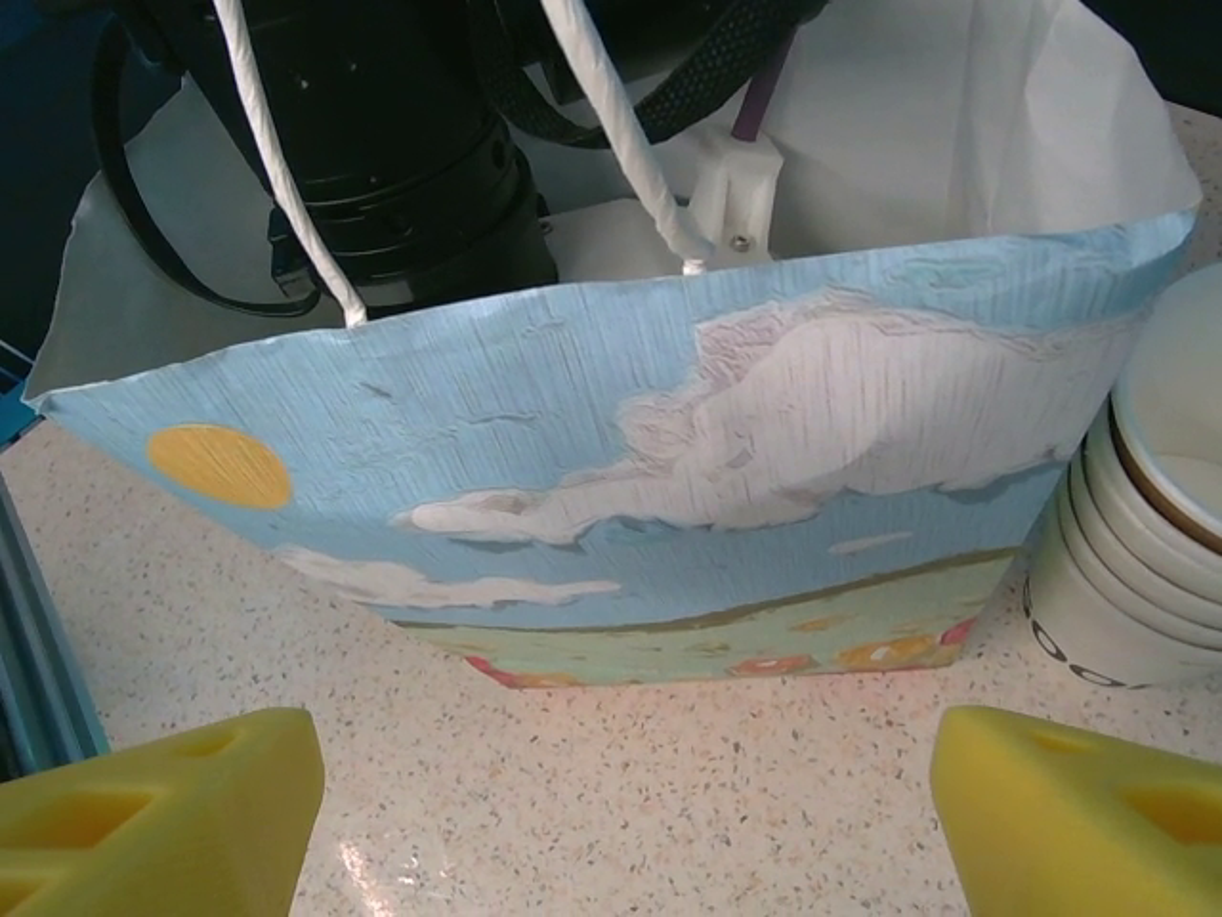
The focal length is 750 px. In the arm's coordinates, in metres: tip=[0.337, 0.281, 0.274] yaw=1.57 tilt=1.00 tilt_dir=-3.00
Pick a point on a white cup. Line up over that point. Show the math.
White cup: pixel (1079, 629)
Where the gripper would land: (764, 850)
Error right in the image ≈ 0.120 m
Error up in the image ≈ 0.063 m
Image right, in the arm's axes = (cos(yaw), sin(yaw)) = (cos(1.57), sin(1.57)) = (0.001, 1.000)
Image up, in the arm's axes = (-sin(yaw), cos(yaw)) = (-1.000, 0.001)
Move = error right × image right + error up × image up = 0.120 × (0.001, 1.000) + 0.063 × (-1.000, 0.001) = (-0.063, 0.120) m
Goal = tip + move = (0.337, 0.281) + (-0.063, 0.120) = (0.274, 0.401) m
Length of the move = √((-0.063)² + 0.120²) = 0.136 m
Lined up already (within 0.02 m)? 0.136 ≥ 0.02, so no
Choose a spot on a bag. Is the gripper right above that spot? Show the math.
Bag: pixel (766, 467)
Where the gripper would land: (764, 850)
Error right in the image ≈ 0.021 m
Error up in the image ≈ 0.062 m
Image right, in the arm's axes = (cos(yaw), sin(yaw)) = (cos(1.57), sin(1.57)) = (0.001, 1.000)
Image up, in the arm's axes = (-sin(yaw), cos(yaw)) = (-1.000, 0.001)
Move = error right × image right + error up × image up = 0.021 × (0.001, 1.000) + 0.062 × (-1.000, 0.001) = (-0.062, 0.021) m
Goal = tip + move = (0.337, 0.281) + (-0.062, 0.021) = (0.275, 0.302) m
Length of the move = √((-0.062)² + 0.021²) = 0.065 m
Lined up (within 0.02 m)? 0.065 ≥ 0.02, so no
